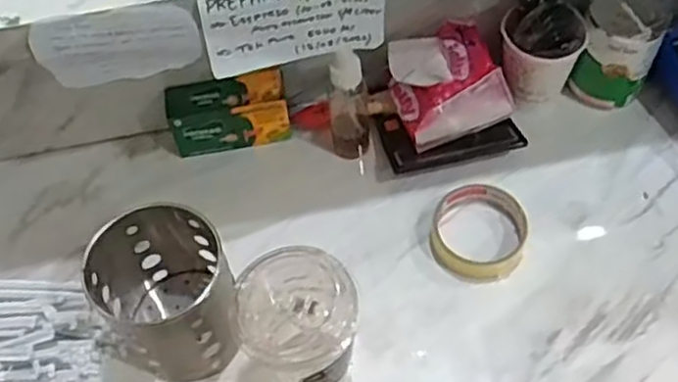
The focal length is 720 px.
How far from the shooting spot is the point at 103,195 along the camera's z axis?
715 mm

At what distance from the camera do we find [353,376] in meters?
0.598

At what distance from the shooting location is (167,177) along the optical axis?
734 millimetres

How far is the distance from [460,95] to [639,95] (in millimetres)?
199

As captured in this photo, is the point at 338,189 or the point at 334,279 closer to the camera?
the point at 334,279

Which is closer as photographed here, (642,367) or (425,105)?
(642,367)

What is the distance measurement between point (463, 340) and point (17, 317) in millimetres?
376

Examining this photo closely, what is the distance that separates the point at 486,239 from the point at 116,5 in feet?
1.230

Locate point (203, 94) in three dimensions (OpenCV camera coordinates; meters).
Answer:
(-0.129, -0.092, 0.688)

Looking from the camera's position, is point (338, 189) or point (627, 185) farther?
point (338, 189)

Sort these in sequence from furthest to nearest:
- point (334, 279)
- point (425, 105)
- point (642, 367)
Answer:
point (425, 105), point (642, 367), point (334, 279)

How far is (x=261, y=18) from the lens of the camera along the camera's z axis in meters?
0.503

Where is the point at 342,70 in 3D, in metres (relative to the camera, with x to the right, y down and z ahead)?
(0.003, -0.105, 0.626)

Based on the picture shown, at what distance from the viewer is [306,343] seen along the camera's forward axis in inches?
19.25

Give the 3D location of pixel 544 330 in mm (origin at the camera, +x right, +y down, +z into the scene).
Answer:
(171, 117, 605)

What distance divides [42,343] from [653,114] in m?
0.600

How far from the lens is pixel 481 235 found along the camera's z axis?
0.663 metres

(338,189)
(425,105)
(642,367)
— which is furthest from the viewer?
(338,189)

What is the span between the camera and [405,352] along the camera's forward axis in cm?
61.1

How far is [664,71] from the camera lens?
687 mm

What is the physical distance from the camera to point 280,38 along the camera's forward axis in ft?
1.706

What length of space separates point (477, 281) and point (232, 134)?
0.271 meters

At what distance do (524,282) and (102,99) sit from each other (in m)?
0.435
